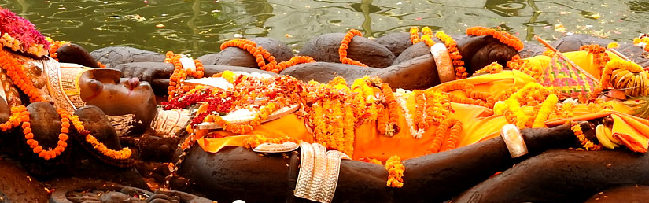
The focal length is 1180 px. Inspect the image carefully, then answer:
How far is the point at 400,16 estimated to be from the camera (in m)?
9.40

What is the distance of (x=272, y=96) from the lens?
526 centimetres

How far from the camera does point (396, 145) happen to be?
17.3 feet

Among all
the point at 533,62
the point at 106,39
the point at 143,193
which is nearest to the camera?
the point at 143,193

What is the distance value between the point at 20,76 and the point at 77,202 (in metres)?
0.68

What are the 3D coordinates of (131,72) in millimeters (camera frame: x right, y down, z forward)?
(-962, -143, 5886)

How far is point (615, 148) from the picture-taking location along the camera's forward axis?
16.0 feet

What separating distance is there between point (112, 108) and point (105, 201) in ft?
2.07

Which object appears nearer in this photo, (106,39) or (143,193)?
(143,193)

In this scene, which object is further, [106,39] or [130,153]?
[106,39]

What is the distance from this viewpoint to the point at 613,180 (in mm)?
4826

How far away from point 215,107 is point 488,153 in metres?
1.24

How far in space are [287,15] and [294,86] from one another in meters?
4.10

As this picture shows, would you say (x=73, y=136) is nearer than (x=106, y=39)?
Yes

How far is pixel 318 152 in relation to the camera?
4.95m

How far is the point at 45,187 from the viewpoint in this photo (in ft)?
15.9

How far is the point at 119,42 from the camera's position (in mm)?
8537

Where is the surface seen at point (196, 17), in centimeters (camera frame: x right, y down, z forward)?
(-100, -65, 922)

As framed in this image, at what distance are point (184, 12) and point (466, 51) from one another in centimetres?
367

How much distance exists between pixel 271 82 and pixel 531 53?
5.88ft

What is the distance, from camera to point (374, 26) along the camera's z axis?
920cm

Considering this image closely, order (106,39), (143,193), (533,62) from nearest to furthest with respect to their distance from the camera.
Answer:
1. (143,193)
2. (533,62)
3. (106,39)

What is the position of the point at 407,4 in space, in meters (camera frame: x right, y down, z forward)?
(0.69, -0.80, 9.76)
